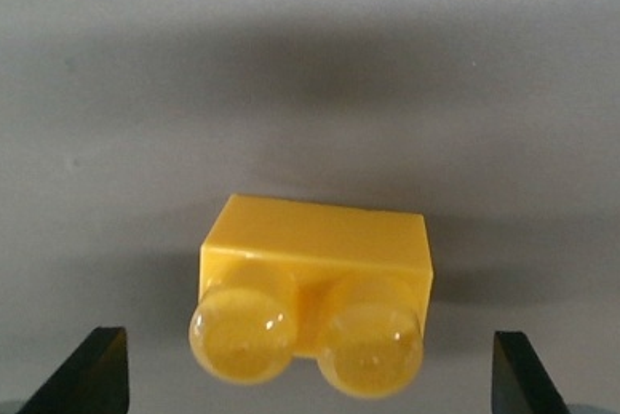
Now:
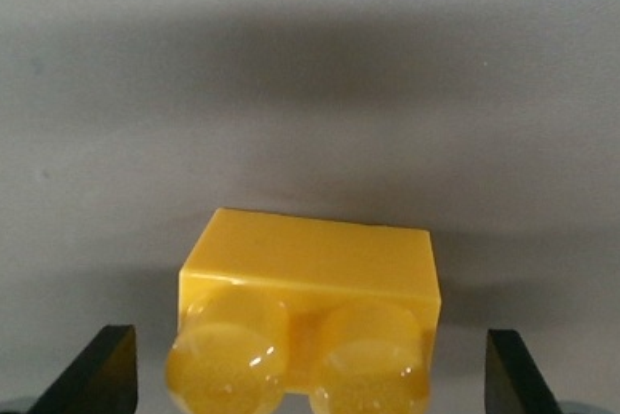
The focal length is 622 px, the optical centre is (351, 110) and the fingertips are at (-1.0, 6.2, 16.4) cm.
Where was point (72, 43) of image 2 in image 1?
[102, 45]
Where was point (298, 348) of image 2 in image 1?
[306, 315]
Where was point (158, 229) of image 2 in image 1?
[178, 213]
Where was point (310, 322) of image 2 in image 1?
[316, 291]
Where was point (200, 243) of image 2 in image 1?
[217, 224]
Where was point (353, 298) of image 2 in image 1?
[355, 271]
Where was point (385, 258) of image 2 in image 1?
[384, 237]
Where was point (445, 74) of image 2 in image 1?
[437, 73]
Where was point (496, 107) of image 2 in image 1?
[484, 103]
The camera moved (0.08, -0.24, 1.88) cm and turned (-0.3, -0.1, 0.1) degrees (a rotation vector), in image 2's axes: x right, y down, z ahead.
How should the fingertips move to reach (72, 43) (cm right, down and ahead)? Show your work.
In image 1: (102, 45)
Lens distortion: small
With the camera's turn undone = (102, 45) rotated by (0.3, 0.1, -0.1) degrees = (103, 42)
Disparity in x = 103 - 72 = 31 px
Pixels from centre = 103 - 351 = -248 px
Depth = (focal length * move right - pixels from centre * move ahead) / disparity = (622 * 0.08 - (-248) * 1.88) / 31 = (49.76 - (-466.24)) / 31 = 516 / 31 = 16.6 cm
Right of the camera = (x - centre x) * depth / focal length = (72 - 351) * 16.6 / 622 = -7.4 cm
Down from the camera = (y - centre y) * depth / focal length = (43 - 110) * 16.6 / 622 = -1.8 cm
From the fingertips = (right, down, depth) - fingertips = (-7.4, -1.8, 16.6) - (-1.0, 6.2, 16.4) = (-6.4, -8.0, 0.2) cm
Between the fingers? no
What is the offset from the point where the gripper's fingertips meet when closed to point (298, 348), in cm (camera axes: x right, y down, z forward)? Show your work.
In image 1: (306, 315)
Lens distortion: small
With the camera's turn undone = (306, 315) rotated by (0.3, 0.1, -0.1) degrees = (308, 311)
Disparity in y = 311 - 348 = -37 px
Pixels from centre = 311 - 110 = 201 px
Depth = (focal length * move down - pixels from centre * move ahead) / disparity = (622 * (-0.24) - 201 * 1.88) / (-37) = (-149.28 - 377.88) / (-37) = -527.16 / (-37) = 14.2 cm
Right of the camera = (x - centre x) * depth / focal length = (298 - 351) * 14.2 / 622 = -1.2 cm
Down from the camera = (y - centre y) * depth / focal length = (348 - 110) * 14.2 / 622 = 5.4 cm
From the fingertips = (right, down, depth) - fingertips = (-1.2, 5.4, 14.2) - (-1.0, 6.2, 16.4) = (-0.2, -0.8, -2.2) cm
Between the fingers? yes
